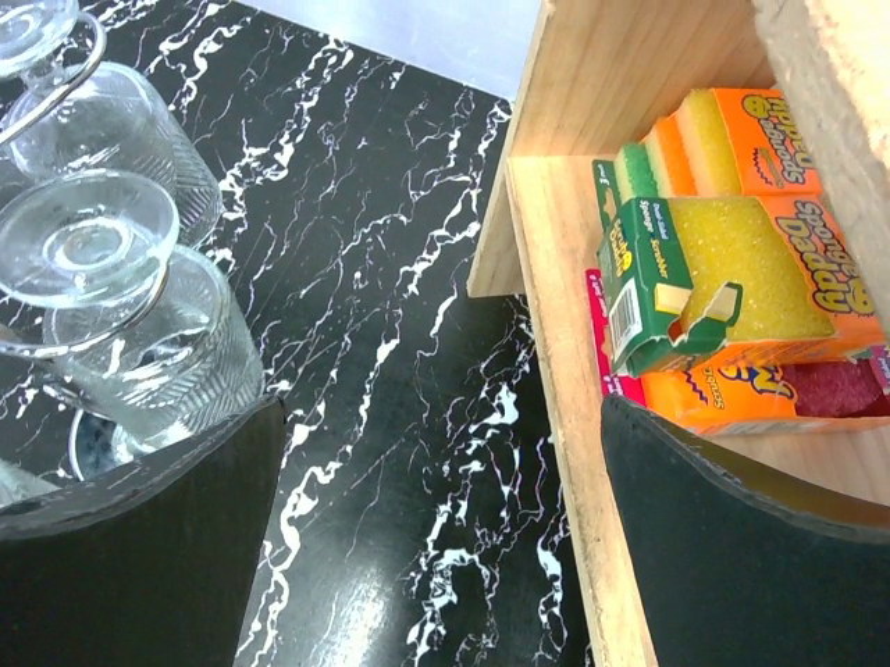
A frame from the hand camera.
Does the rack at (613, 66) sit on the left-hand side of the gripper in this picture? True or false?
false
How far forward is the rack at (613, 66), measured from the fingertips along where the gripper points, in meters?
0.215 m
